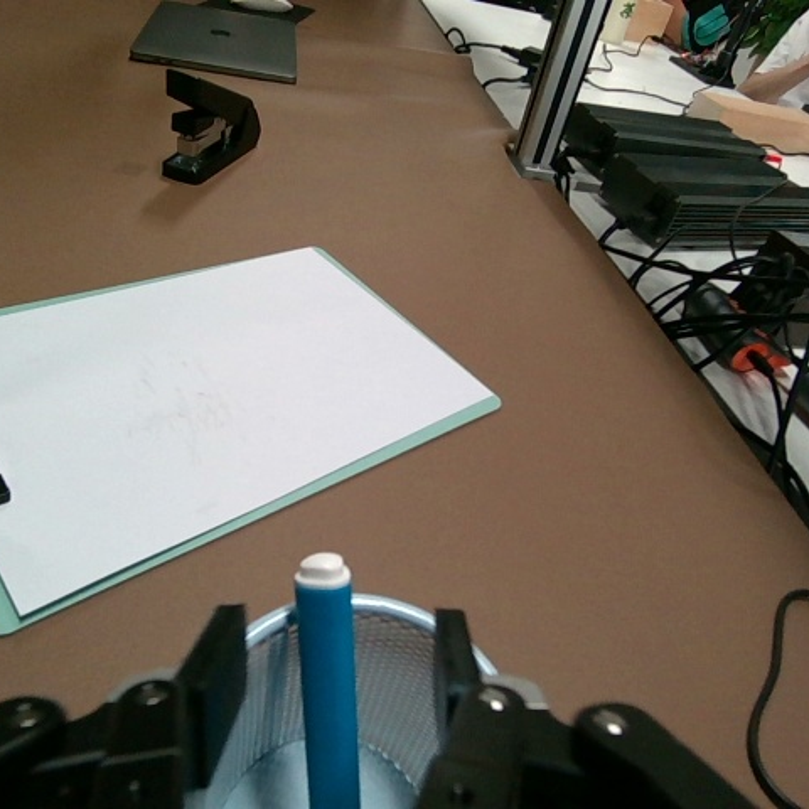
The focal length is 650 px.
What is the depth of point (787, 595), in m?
0.352
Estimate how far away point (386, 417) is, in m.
0.400
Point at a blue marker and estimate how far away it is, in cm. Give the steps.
Position in the image: (329, 691)
Opposite edges: (302, 683), (356, 679)
Size in the image = sqrt((356 - 302)^2 + (683 - 679)^2) = 54 px
Physical size: about 1.3 cm
Depth = focal length * physical size / size in the image = 650 * 1.3 / 54 = 15.6 cm
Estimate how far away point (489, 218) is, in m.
0.657
